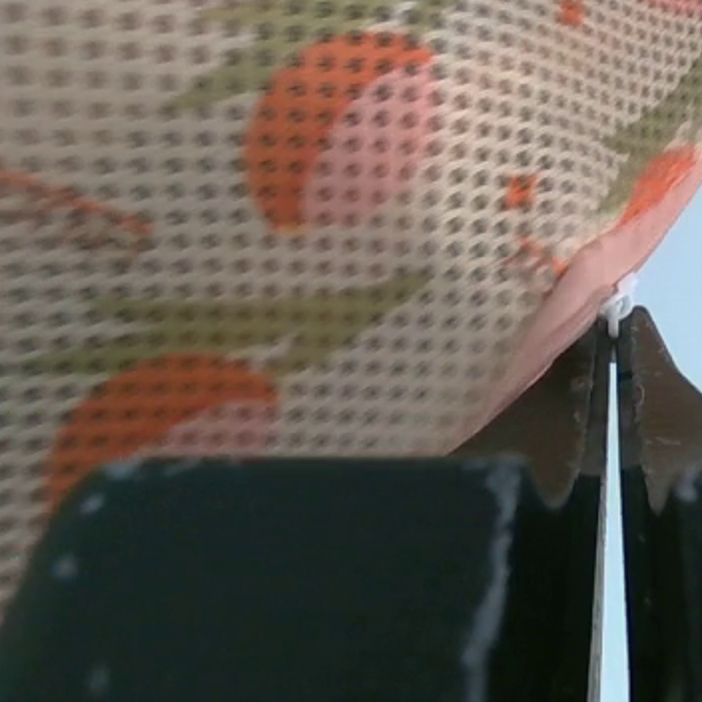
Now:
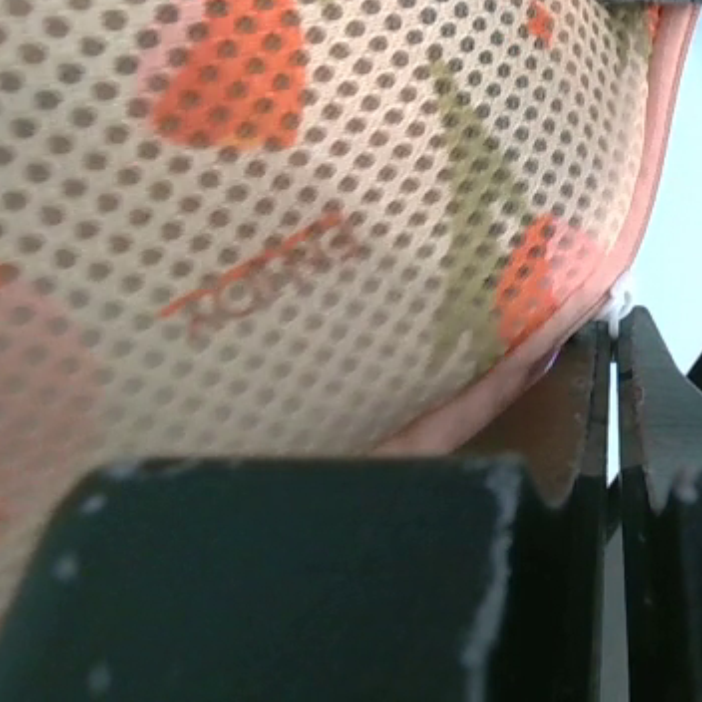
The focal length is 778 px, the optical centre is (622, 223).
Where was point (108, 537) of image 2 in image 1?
on the gripper
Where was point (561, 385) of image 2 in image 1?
on the gripper
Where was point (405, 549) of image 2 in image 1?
on the gripper
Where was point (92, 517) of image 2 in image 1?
on the gripper
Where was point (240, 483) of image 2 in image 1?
on the gripper
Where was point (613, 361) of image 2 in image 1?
on the gripper
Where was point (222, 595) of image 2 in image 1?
on the gripper
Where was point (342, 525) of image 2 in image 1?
on the gripper
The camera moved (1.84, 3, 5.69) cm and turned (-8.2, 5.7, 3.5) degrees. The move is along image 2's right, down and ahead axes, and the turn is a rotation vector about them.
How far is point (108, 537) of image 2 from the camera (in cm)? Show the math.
In image 1: it moves with the camera, so can't triangulate
Estimated depth ≈ 3.2 cm
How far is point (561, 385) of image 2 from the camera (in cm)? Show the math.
In image 1: it moves with the camera, so can't triangulate
Estimated depth ≈ 10.1 cm
